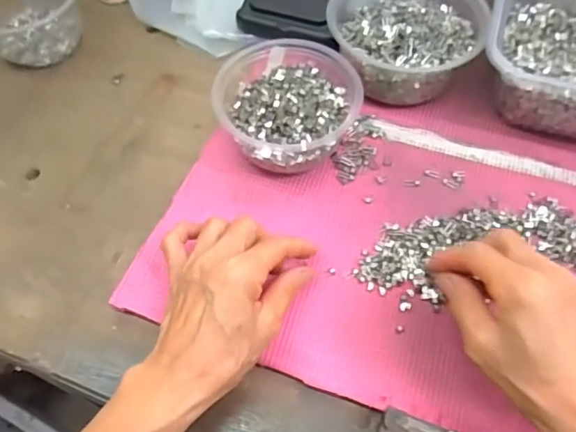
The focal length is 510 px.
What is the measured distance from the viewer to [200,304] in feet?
1.01

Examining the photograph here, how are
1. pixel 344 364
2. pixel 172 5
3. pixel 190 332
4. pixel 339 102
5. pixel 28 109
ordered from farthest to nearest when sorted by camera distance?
pixel 172 5 → pixel 28 109 → pixel 339 102 → pixel 344 364 → pixel 190 332

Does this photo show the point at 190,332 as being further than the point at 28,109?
No

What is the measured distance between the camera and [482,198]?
412mm

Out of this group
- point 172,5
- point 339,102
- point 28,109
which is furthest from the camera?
point 172,5

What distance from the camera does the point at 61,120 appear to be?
479 millimetres

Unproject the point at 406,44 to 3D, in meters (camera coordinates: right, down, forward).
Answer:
(0.102, -0.148, 0.439)

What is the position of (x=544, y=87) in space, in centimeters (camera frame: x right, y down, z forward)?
(20.1, -10.1, 39.9)

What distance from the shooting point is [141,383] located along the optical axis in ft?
0.99

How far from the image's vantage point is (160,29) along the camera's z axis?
1.760 feet

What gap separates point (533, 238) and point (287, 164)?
0.20 m

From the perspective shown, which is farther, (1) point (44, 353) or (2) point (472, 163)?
(2) point (472, 163)

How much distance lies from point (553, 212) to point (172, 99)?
1.154 feet

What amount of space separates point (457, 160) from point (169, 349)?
282mm

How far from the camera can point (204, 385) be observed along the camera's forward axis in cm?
29.7

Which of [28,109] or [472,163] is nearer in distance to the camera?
[472,163]

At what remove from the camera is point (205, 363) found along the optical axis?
0.980 ft

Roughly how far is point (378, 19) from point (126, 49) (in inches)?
10.25

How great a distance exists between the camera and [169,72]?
515 millimetres

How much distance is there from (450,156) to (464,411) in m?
0.21

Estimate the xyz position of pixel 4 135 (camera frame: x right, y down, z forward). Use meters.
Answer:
(-0.263, -0.075, 0.473)

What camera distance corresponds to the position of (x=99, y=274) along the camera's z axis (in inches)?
15.61

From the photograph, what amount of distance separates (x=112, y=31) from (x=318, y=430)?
0.45m
